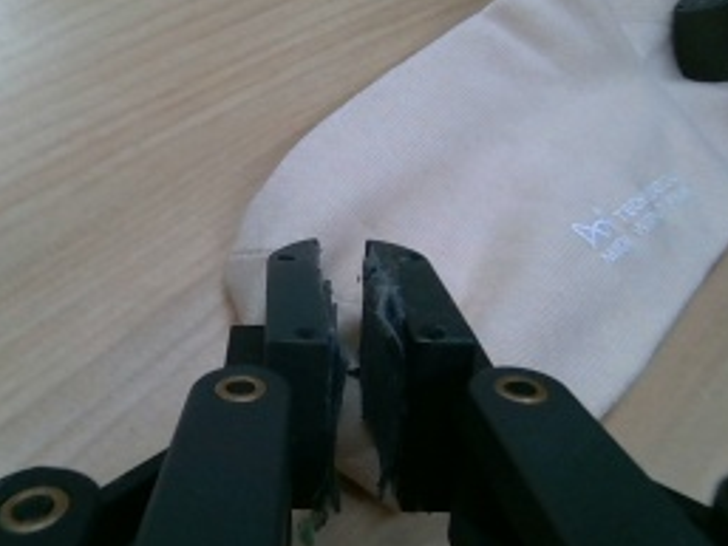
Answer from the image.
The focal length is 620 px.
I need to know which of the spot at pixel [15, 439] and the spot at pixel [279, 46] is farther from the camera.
the spot at pixel [279, 46]
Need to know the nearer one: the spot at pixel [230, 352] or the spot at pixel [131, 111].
the spot at pixel [230, 352]
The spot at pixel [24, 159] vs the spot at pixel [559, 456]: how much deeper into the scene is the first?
5.6 cm
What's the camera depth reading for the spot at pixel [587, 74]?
17.1 cm
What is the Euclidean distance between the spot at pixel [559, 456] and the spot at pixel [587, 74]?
13.5 cm
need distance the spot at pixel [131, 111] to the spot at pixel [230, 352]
7.5 cm
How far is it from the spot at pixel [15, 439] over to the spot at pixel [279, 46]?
11.4 cm
